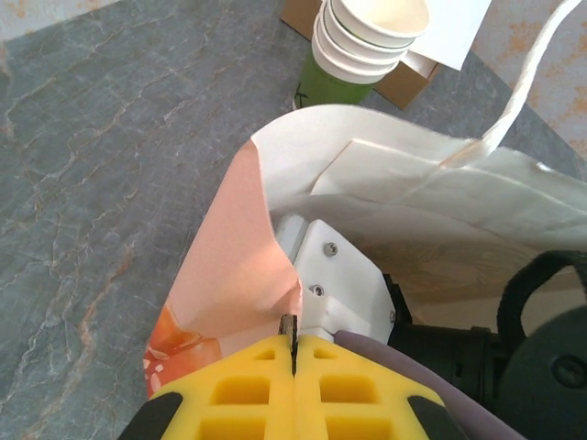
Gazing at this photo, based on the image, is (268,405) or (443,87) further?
(443,87)

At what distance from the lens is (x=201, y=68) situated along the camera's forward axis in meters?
0.408

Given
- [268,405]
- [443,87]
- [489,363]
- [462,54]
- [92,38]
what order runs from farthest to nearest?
[443,87] > [462,54] > [92,38] > [489,363] > [268,405]

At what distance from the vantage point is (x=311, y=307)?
5.05 inches

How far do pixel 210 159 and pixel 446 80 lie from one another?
1.245 ft

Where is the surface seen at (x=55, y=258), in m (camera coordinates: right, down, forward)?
(-0.195, 0.031, 0.298)

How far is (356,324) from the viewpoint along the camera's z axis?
0.468 feet

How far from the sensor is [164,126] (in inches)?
14.53

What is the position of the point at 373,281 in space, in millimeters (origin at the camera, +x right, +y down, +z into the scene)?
(38, 27, 161)

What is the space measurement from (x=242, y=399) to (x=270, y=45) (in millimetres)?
458

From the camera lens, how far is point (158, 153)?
0.357 metres

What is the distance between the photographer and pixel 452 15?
48.6cm

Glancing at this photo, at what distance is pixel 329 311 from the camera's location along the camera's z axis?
0.431 feet

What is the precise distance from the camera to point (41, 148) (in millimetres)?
326

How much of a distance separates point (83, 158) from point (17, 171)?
5.3cm

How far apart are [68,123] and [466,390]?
0.380 meters

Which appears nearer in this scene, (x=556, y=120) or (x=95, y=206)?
(x=95, y=206)
